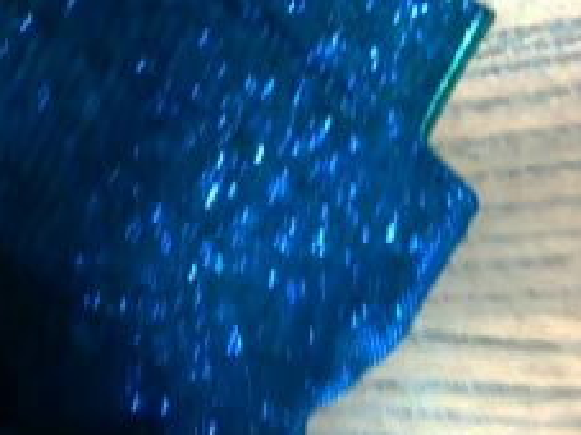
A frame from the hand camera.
1. distance from camera to the surface at (418,85)?
The depth is 13 cm.
2. Estimate depth: the surface at (336,339).
The depth is 14 cm.
3. From where this photo was taken, how far away is the surface at (52,259)?
Looks like 13 cm.
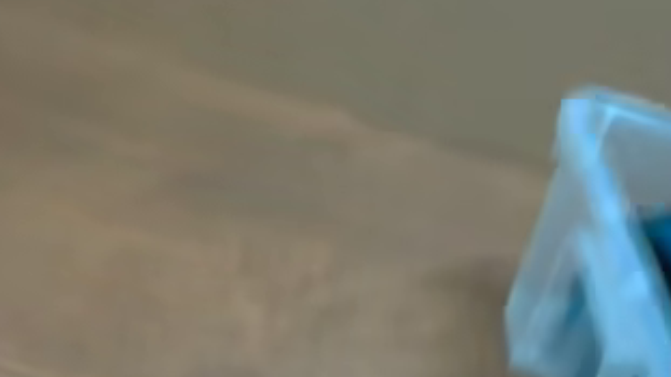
4. distance from camera to the surface at (175,371)?
The depth is 32 cm.
5. Estimate depth: the surface at (177,3).
The depth is 62 cm.
6. From where this photo was taken, how far away is the surface at (300,352)?
Looks like 36 cm.
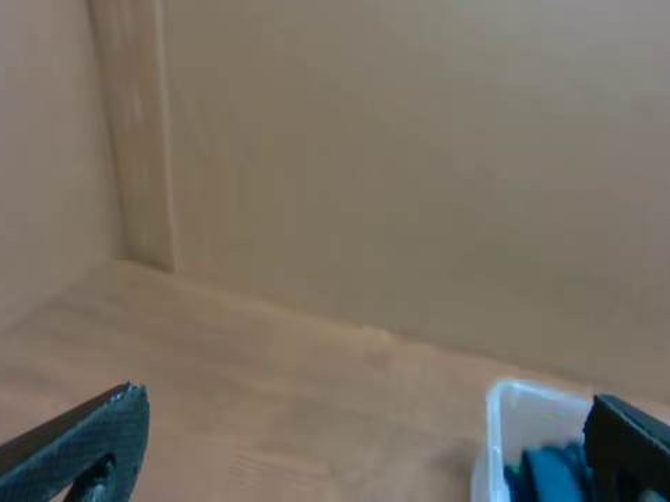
7. distance from camera to the surface at (648,131)?
The depth is 49 cm.
8. Estimate depth: the surface at (420,71).
The depth is 53 cm.
9. From where this photo was taken, how far away is the surface at (406,227)?
Looks like 63 cm.
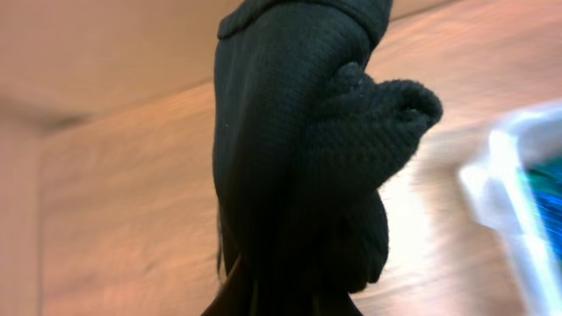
10. distance from camera to the surface at (433,49)?
The depth is 37 cm.
11. Estimate depth: the surface at (438,69).
The depth is 36 cm.
12. From where this photo was taken, how far away is the surface at (282,53)?
Looks like 6 cm.
